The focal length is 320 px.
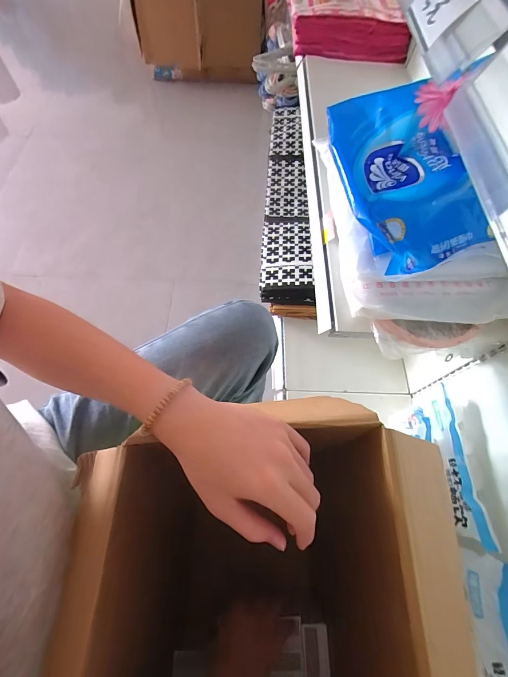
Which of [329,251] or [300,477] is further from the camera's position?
[329,251]

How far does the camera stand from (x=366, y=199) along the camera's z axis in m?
0.517

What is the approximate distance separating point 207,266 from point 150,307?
1.160 ft

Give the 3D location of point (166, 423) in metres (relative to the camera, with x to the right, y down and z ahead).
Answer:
(-0.067, 0.065, 0.247)

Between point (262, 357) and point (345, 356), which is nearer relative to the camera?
point (262, 357)

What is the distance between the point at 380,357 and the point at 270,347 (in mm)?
549

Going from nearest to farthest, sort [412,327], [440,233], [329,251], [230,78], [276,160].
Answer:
[440,233], [412,327], [329,251], [276,160], [230,78]

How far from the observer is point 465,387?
674 millimetres

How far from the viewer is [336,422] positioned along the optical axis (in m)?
0.286

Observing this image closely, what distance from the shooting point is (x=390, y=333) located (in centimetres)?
54.2

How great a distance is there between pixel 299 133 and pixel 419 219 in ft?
3.017

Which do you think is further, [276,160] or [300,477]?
[276,160]

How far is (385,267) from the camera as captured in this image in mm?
500

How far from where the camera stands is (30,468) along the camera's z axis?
0.282m

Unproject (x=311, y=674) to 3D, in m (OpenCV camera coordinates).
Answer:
(0.079, 0.460, 0.461)

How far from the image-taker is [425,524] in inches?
24.66

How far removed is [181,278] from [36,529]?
1.285m

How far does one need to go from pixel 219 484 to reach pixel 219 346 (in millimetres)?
201

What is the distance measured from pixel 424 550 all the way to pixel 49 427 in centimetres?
68.0

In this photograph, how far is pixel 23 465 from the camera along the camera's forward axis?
0.912 ft

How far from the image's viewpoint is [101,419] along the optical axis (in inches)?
15.06

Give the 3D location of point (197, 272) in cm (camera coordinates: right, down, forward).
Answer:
(-26.2, -30.8, 146.2)

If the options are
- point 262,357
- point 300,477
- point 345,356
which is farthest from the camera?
point 345,356
